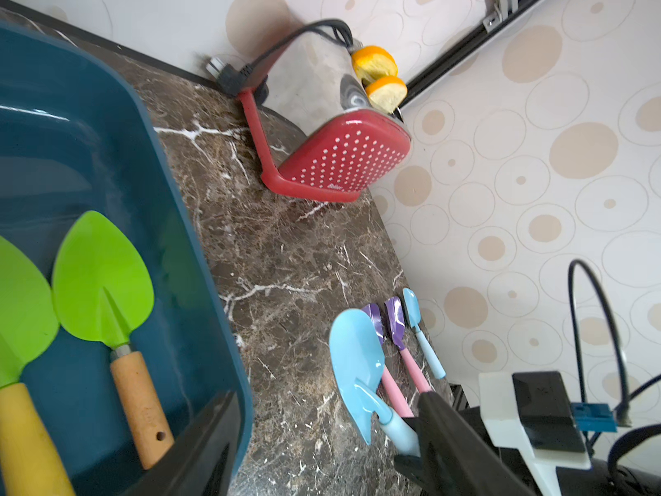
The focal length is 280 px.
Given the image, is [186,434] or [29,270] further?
[29,270]

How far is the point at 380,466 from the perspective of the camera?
42.5 centimetres

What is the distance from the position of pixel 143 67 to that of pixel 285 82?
7.31 inches

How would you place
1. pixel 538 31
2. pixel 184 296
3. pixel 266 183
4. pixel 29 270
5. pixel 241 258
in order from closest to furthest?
1. pixel 29 270
2. pixel 184 296
3. pixel 241 258
4. pixel 266 183
5. pixel 538 31

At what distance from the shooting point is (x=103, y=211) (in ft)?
0.86

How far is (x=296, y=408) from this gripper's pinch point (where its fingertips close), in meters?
0.29

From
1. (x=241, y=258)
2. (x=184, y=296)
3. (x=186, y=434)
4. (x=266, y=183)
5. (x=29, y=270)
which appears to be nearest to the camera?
(x=186, y=434)

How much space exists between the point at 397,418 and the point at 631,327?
65.6cm

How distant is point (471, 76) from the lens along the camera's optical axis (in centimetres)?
68.0

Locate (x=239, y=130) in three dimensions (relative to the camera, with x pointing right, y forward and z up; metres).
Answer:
(-0.151, 0.457, 0.182)

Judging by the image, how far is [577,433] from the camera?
0.494 feet

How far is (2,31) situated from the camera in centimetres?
19.6

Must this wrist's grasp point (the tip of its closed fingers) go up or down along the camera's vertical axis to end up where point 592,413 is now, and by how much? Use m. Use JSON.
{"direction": "down", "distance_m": 0.036}

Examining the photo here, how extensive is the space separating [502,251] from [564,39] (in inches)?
17.01

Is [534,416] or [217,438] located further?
[534,416]

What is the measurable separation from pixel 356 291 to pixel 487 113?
1.691 feet

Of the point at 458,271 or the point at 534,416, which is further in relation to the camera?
the point at 458,271

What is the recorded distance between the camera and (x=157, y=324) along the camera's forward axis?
0.26 m

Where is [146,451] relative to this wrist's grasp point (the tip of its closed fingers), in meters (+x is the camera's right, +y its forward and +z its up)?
(-0.133, 0.104, -0.088)

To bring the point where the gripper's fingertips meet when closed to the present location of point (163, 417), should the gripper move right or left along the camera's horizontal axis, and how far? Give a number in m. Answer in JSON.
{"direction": "left", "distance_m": 0.131}

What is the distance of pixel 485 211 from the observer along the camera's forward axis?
69.4cm

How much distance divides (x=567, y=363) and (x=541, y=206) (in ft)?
1.11

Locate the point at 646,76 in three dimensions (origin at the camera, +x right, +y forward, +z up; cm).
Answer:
(59.2, 52.7, 30.1)

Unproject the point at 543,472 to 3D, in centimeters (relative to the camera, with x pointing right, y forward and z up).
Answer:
(13.2, 17.4, -13.0)

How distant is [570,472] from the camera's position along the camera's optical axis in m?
0.20

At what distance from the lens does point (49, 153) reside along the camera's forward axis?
0.24m

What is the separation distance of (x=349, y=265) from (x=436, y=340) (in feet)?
1.34
